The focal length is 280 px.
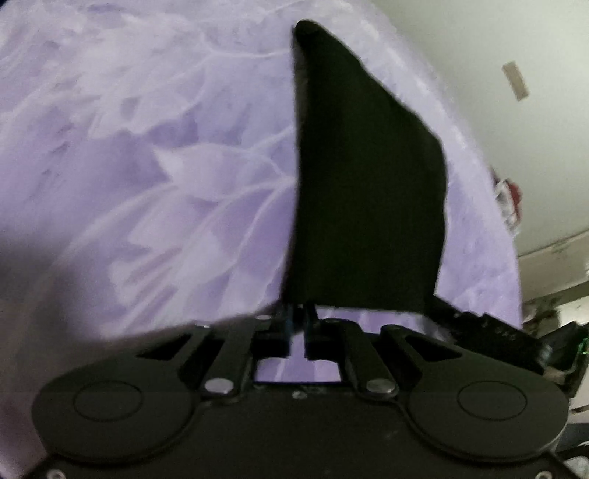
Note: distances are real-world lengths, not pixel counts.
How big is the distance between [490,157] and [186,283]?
192.1 cm

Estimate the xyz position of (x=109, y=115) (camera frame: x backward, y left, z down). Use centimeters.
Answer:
(-9.6, 9.1, -5.9)

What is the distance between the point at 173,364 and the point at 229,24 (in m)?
0.246

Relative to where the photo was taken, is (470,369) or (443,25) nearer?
(470,369)

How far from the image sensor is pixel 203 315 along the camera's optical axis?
104mm

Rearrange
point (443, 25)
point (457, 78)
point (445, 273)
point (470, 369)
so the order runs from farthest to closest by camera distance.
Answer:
point (457, 78)
point (443, 25)
point (445, 273)
point (470, 369)

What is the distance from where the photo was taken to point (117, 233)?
0.294 ft

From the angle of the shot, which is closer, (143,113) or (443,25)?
(143,113)

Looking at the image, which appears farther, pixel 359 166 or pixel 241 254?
pixel 359 166

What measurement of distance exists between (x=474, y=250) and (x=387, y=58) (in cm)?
42.0

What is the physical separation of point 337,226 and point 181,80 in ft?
0.431

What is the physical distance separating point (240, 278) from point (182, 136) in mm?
76

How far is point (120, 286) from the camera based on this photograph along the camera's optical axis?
85 mm

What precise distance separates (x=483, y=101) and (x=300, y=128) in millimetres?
1614

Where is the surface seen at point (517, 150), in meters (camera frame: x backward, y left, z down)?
(-1.297, -1.392, -0.581)

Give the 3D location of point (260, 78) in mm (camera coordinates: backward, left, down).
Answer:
(-174, 31, -118)

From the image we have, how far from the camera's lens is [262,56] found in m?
0.186

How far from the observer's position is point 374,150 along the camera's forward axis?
0.217m

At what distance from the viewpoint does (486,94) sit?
1.135 metres

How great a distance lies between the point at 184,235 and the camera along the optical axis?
109 millimetres

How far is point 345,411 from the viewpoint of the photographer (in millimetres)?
51

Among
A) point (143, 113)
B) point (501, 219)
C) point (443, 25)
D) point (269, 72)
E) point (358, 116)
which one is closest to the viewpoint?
point (143, 113)

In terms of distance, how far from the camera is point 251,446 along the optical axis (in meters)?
0.041
